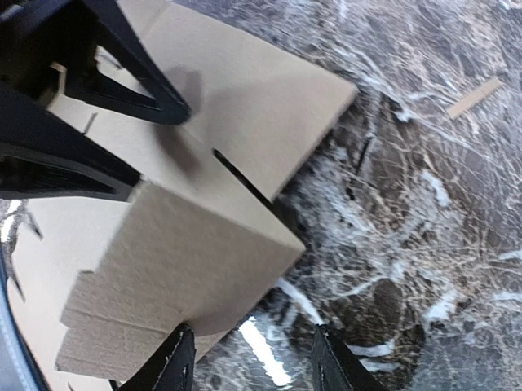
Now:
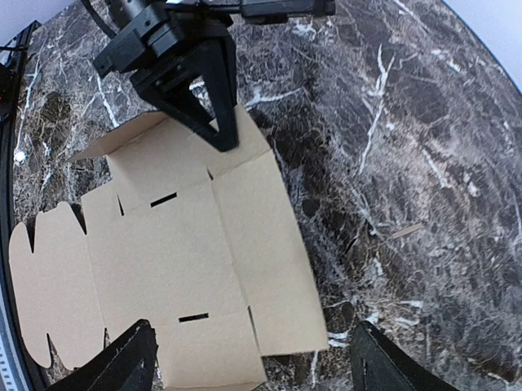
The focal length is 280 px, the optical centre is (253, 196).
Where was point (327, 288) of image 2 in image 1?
[334, 257]
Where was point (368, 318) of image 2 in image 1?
[434, 307]
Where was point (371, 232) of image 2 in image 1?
[401, 116]
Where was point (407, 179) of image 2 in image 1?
[437, 5]
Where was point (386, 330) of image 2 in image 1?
[476, 324]
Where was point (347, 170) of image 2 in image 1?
[318, 23]
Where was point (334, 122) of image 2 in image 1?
out of view
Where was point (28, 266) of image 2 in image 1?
[19, 291]
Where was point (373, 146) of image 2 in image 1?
out of view
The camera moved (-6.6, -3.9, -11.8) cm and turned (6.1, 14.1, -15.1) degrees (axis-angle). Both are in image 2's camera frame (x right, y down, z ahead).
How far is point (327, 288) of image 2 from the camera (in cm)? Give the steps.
Same point in image 1: (334, 257)
Lens distortion: too large to triangulate
Depth by eye ≈ 22.3 cm
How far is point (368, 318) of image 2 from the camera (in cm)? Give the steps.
Same point in image 1: (434, 307)
Lens distortion: too large to triangulate
Depth by eye ≈ 21.1 cm
